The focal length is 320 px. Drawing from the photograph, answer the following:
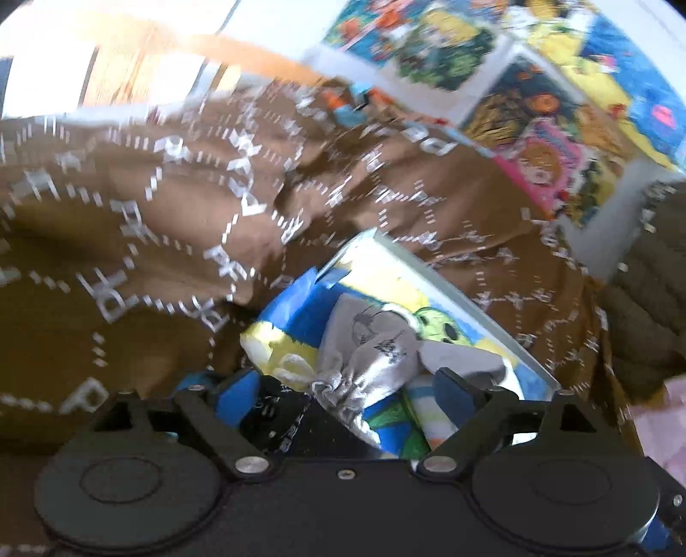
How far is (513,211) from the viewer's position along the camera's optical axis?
1.685 ft

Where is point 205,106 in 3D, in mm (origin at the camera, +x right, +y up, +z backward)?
(-199, 266, -361)

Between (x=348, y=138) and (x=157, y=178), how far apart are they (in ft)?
1.34

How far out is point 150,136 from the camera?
0.788ft

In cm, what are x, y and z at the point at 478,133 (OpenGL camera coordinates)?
(40.3, 50.3, -84.0)

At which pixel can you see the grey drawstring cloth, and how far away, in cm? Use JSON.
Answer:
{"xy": [365, 364], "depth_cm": 22.6}

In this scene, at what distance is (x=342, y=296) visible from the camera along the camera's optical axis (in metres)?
0.31

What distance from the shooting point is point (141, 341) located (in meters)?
0.15

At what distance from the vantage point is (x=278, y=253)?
29.8 centimetres

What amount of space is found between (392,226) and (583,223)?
2.727ft

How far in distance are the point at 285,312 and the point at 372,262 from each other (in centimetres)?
17.3

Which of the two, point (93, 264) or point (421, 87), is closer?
point (93, 264)

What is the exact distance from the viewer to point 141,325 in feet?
0.52

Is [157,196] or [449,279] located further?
[449,279]

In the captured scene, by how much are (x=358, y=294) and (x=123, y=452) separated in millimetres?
300

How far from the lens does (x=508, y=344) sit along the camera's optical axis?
0.39 meters

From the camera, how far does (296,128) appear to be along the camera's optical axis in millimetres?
466

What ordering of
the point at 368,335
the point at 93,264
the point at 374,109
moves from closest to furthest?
the point at 93,264 < the point at 368,335 < the point at 374,109
